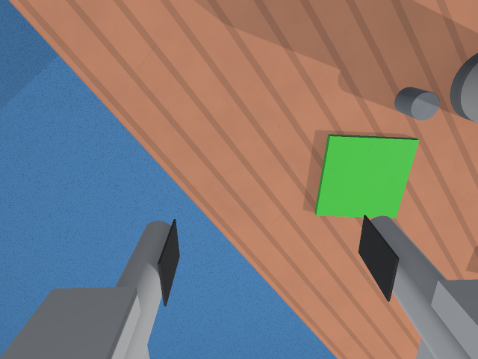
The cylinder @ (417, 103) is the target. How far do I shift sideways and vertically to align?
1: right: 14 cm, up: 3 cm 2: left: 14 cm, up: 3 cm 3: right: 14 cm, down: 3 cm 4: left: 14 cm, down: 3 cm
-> 1
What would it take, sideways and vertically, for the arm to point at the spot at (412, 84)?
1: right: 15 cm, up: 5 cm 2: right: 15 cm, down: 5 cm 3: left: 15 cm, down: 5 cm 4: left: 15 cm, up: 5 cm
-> 1
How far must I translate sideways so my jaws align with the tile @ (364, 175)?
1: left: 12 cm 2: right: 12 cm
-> 2
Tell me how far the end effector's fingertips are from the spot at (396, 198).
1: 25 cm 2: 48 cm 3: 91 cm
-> 1
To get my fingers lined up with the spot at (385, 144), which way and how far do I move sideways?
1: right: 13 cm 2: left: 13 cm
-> 1
